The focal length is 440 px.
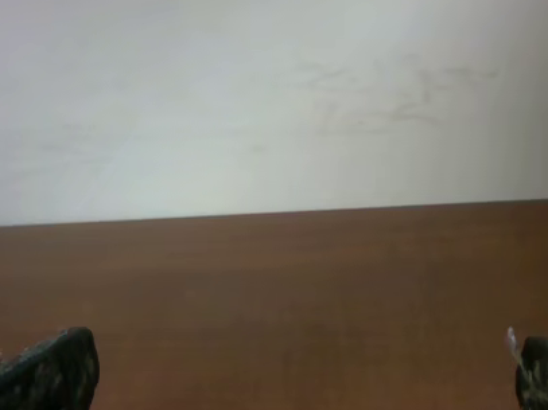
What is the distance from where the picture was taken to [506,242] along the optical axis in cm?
50.9

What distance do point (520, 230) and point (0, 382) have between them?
0.584 meters

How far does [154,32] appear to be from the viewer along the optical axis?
0.573 metres

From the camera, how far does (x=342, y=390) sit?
339 mm

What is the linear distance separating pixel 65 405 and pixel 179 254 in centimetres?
49.2

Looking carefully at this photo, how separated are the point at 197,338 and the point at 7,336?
0.194 meters

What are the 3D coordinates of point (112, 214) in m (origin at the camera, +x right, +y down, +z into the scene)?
(-0.243, 0.014, 0.687)

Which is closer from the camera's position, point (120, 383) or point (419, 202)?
point (120, 383)

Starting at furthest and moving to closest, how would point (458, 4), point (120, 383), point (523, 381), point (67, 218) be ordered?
point (67, 218) → point (458, 4) → point (120, 383) → point (523, 381)

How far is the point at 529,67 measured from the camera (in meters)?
0.535

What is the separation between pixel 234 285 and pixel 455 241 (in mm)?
274

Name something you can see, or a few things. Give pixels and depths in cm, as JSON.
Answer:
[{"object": "white wall", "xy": [221, 88], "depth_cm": 59.3}]

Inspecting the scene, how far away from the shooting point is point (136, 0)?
22.02 inches

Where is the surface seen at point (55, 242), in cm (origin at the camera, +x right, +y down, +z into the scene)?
(-30.5, 5.3, 64.2)

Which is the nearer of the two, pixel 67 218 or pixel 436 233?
pixel 436 233

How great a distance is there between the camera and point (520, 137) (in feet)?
1.881

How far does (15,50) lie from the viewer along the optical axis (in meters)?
0.602

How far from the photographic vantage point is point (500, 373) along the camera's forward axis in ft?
1.093
